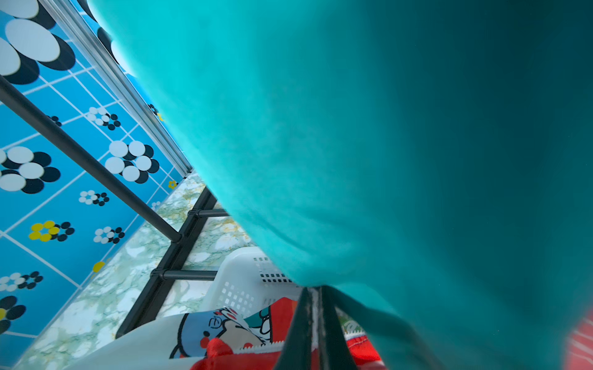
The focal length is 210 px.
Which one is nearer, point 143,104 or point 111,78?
point 111,78

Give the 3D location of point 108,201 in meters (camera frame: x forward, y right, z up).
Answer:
(0.619, -0.598, -0.056)

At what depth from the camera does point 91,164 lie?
1.165ft

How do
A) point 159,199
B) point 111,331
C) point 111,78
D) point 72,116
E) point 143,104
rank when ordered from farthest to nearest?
point 159,199 > point 143,104 > point 111,78 > point 72,116 > point 111,331

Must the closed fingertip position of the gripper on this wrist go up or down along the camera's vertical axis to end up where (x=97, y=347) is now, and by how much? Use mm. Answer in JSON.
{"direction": "down", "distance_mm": 254}

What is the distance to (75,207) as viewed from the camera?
0.56 metres

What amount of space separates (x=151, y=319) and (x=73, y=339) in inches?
7.15

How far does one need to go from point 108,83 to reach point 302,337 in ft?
2.87

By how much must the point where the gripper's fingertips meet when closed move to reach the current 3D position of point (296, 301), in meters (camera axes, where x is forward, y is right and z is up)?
(0.262, -0.021, -0.144)

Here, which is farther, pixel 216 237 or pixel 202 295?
pixel 216 237

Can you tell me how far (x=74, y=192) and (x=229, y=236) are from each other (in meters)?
0.44

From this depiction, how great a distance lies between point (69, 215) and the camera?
0.55m

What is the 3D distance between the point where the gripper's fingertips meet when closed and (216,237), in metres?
0.50

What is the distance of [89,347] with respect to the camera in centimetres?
41.2

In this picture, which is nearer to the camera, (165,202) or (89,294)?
(89,294)

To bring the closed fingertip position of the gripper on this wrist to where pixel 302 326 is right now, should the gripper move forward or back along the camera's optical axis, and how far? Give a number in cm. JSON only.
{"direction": "back", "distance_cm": 2.7}

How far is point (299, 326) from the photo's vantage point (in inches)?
2.71

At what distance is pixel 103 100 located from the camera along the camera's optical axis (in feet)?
2.00

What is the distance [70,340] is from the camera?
1.409ft

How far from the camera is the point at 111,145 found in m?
0.63

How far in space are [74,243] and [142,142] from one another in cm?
32.5

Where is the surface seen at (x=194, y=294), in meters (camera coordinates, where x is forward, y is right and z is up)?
(0.438, -0.241, -0.226)

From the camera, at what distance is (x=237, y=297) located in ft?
1.25

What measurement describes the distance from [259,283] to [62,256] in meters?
0.55

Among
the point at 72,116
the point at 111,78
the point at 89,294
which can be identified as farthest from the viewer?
the point at 111,78

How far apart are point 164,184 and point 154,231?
0.797 feet

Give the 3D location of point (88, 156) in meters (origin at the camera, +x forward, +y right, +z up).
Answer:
(0.353, -0.375, 0.039)
